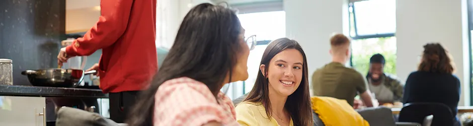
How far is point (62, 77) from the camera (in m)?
2.346
